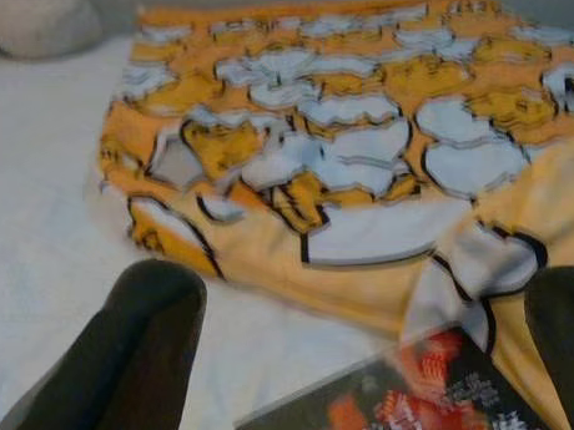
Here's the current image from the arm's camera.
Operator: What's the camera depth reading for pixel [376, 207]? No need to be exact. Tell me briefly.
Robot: About 39 cm.
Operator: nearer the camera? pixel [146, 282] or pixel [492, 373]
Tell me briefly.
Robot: Pixel [146, 282], I think.
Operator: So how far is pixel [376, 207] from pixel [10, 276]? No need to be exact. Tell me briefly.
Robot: Just about 29 cm.
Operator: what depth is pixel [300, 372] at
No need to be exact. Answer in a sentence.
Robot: The camera is 30 cm from pixel [300, 372].
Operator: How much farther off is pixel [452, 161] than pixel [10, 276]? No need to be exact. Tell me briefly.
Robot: Looks like 7 cm.
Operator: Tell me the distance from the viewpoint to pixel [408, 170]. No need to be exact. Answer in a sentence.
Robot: It's 48 cm away.
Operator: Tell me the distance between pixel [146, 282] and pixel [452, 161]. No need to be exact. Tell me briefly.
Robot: Looks like 44 cm.
